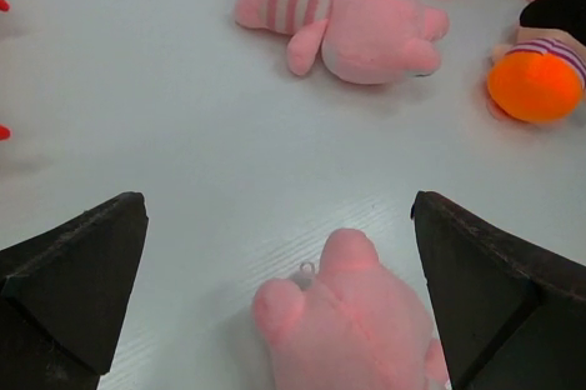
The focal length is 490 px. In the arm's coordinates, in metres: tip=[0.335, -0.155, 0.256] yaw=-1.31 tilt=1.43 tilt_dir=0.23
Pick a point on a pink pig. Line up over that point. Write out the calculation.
Pink pig: pixel (374, 35)
Going straight down, the gripper lands at: (220, 335)
Offset right in the image ≈ 0.110 m
Offset up in the image ≈ 0.237 m
Image right, in the arm's axes = (cos(yaw), sin(yaw)) = (cos(-1.31), sin(-1.31)) = (0.258, -0.966)
Image up, in the arm's axes = (-sin(yaw), cos(yaw)) = (0.966, 0.258)
Move = offset right × image right + offset up × image up = 0.110 × (0.258, -0.966) + 0.237 × (0.966, 0.258) = (0.257, -0.045) m
New position = tip + move = (0.335, -0.155) + (0.257, -0.045) = (0.592, -0.200) m
Length of the move = √(0.257² + (-0.045)²) = 0.261 m
Lined up to begin with (within 0.02 m)? 0.261 ≥ 0.02, so no
